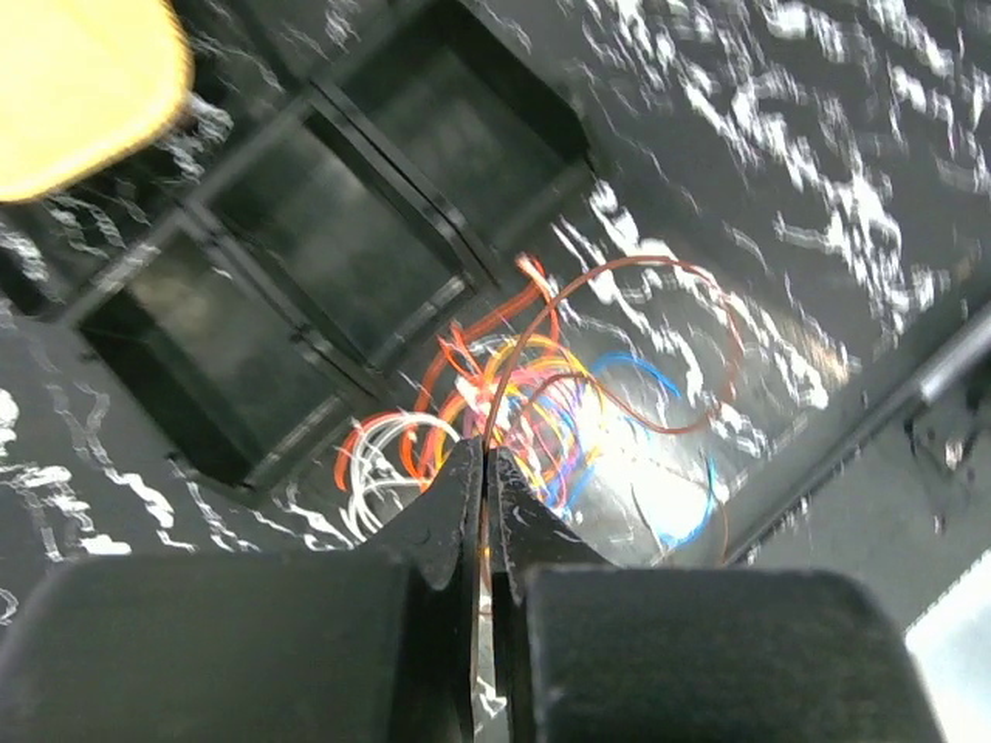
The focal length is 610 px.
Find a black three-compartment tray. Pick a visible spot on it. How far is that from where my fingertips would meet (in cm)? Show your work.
Where the fingertips would meet: at (490, 455), depth ≈ 14.9 cm
Black three-compartment tray: at (321, 282), depth ≈ 47.2 cm
Forward = object depth − fingertip depth = 47.2 − 14.9 = 32.3 cm
Right of the fingertips ≈ -13.6 cm
Down from the fingertips ≈ -9.3 cm
Distance = √(forward² + right² + down²) = √(32.3² + (-13.6)² + (-9.3)²) = 36.3 cm
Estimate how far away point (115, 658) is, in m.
0.030
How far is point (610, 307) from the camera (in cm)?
46.6
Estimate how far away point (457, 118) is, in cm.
47.6
